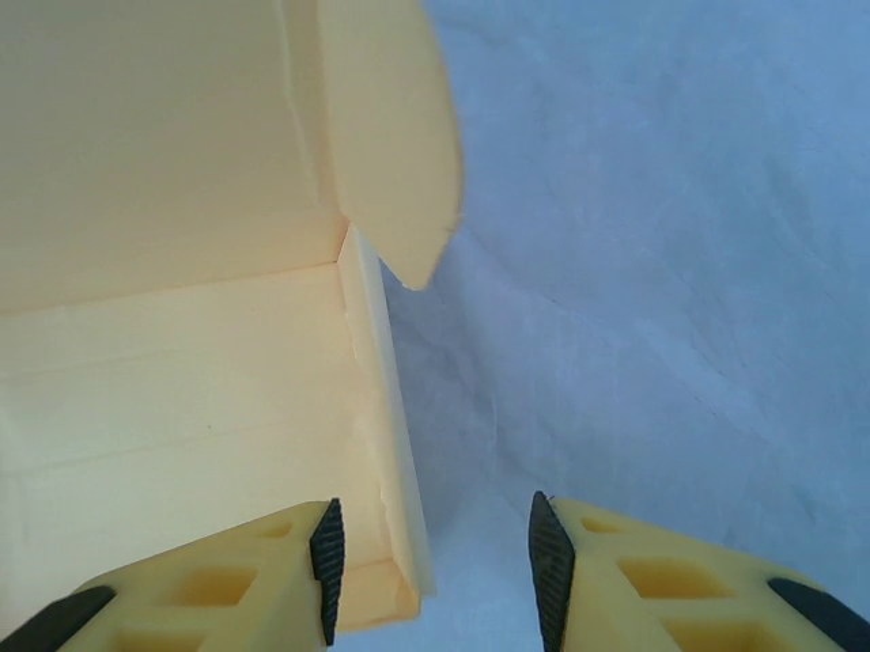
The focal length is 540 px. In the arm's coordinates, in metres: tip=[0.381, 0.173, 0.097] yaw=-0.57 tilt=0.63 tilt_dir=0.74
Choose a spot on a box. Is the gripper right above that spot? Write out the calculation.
Box: at (177, 338)
Spot straight below the gripper: (388, 472)
Offset right in the picture ≈ -0.068 m
Offset up in the picture ≈ 0.043 m
Picture right, in the arm's axes = (cos(yaw), sin(yaw)) = (cos(-0.57), sin(-0.57)) = (0.842, -0.540)
Picture up, in the arm's axes = (-sin(yaw), cos(yaw)) = (0.540, 0.842)
Move = offset right · picture right + offset up · picture up = -0.068 · (0.842, -0.540) + 0.043 · (0.540, 0.842) = (-0.034, 0.073) m
Goal = tip + move = (0.381, 0.173) + (-0.034, 0.073) = (0.347, 0.246) m
Length of the move = √((-0.034)² + 0.073²) = 0.081 m
Lined up (within 0.02 m)? 0.081 ≥ 0.02, so no
